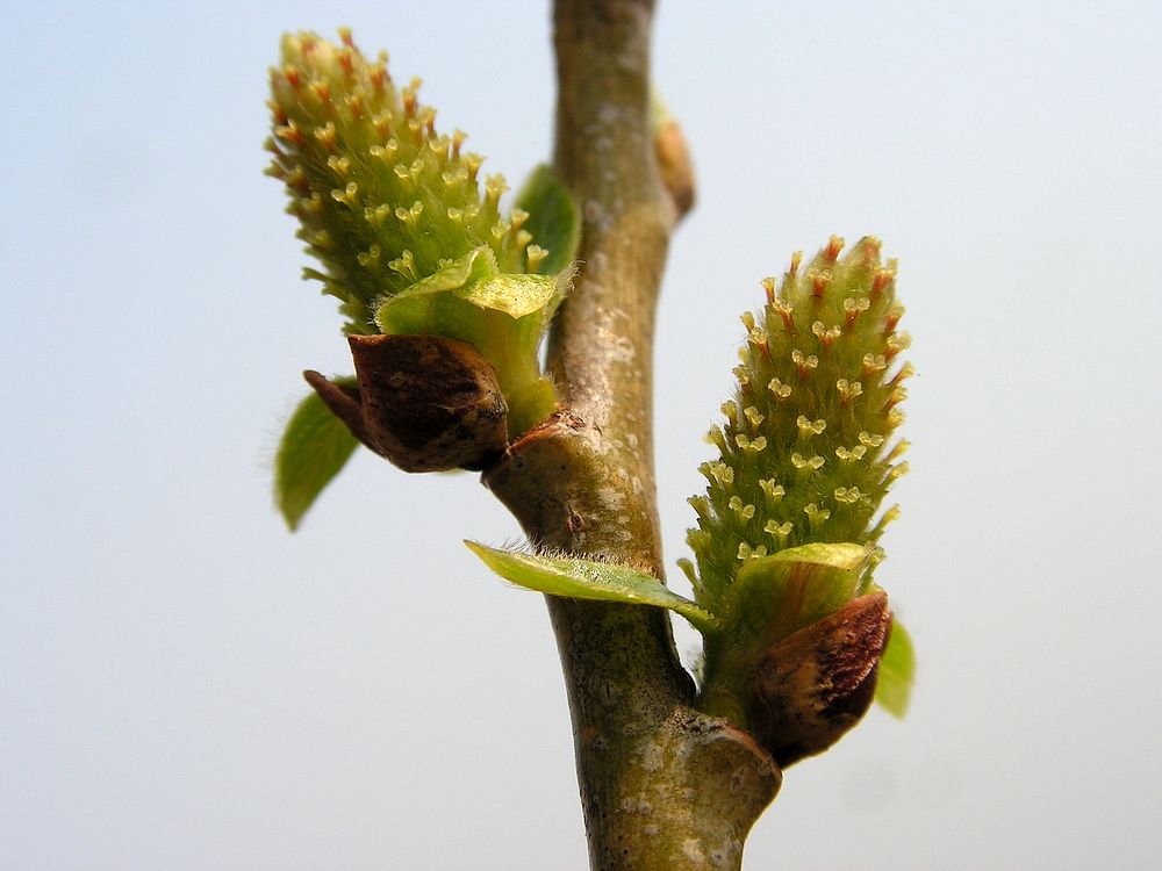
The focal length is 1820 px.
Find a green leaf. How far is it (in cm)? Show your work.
Position in the image: (589, 581)
Edges: (468, 548), (717, 623)
Apparent size = √((717 − 468)² + (623 − 548)²) = 260 px
Actual size ≈ 1.1 cm
Depth = focal length × actual size ÷ apparent size = 1820 × 1.1 ÷ 260 = 7.7 cm
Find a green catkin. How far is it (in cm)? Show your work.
Position in the image: (805, 418)
Edges: (725, 610), (875, 240)
Apparent size = √((875 − 725)² + (610 − 240)²) = 399 px
Actual size ≈ 1.8 cm
Depth = focal length × actual size ÷ apparent size = 1820 × 1.8 ÷ 399 = 8.2 cm
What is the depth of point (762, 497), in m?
0.080
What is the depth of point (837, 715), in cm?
7.9
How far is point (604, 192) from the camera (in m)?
0.104
